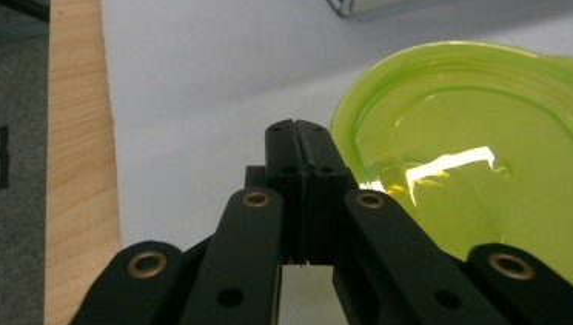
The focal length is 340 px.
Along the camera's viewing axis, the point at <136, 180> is 158 mm out.
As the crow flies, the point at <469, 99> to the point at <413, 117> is 32 mm.
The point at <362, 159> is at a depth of 159 mm.
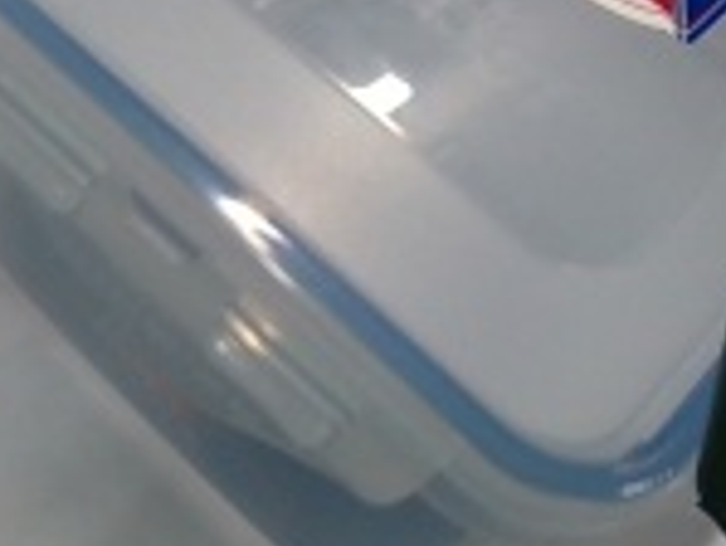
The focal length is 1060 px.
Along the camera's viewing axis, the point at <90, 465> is 168 mm out.
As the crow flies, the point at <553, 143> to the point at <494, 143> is 9 mm.
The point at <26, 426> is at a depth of 168 mm.
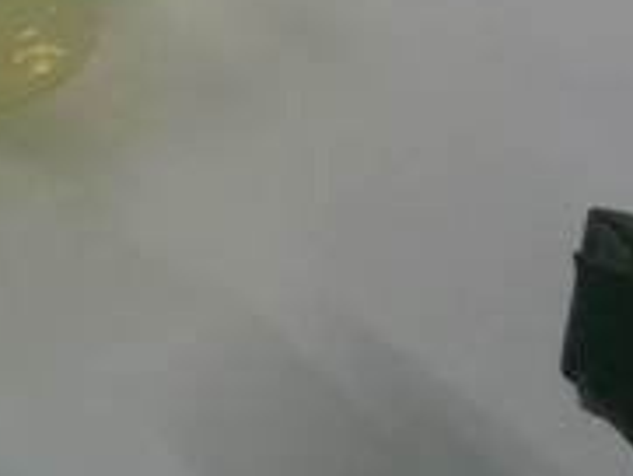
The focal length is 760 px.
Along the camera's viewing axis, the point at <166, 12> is 183 mm out.
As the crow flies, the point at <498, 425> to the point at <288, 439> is 36 mm.
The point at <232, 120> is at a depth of 168 mm.
